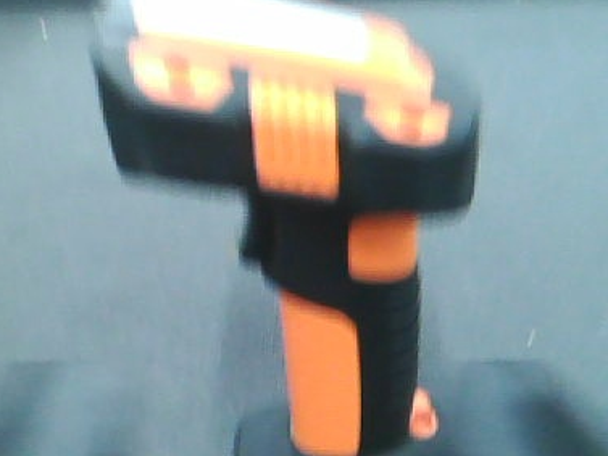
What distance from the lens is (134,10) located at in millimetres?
214

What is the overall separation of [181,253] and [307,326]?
200mm

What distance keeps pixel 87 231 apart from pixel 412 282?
0.27 metres

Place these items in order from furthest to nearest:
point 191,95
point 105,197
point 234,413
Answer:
point 105,197 → point 234,413 → point 191,95

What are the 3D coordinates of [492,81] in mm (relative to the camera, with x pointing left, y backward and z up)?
(-144, -614, 112)

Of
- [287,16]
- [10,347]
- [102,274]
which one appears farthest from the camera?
[102,274]

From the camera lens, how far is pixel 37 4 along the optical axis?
2.628 feet

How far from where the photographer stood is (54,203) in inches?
19.44

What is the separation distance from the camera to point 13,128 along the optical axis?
23.03 inches

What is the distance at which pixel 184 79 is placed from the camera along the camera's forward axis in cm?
20.2

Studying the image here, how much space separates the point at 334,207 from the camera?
22.0 cm

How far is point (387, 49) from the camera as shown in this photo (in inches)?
9.04

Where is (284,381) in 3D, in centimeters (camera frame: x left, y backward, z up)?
(0.8, -36.2, -6.9)

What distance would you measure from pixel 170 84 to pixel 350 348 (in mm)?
107

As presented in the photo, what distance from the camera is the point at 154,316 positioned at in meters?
0.40

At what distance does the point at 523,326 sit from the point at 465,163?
19.1 cm

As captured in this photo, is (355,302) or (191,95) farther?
(355,302)

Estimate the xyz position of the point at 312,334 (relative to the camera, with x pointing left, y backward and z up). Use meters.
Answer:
(-0.003, -0.259, -0.034)

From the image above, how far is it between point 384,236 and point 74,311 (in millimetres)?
224

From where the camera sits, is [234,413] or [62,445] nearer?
[62,445]

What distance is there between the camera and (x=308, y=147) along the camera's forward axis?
0.21 meters

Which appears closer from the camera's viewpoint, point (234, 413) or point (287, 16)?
point (287, 16)

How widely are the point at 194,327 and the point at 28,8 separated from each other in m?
0.54
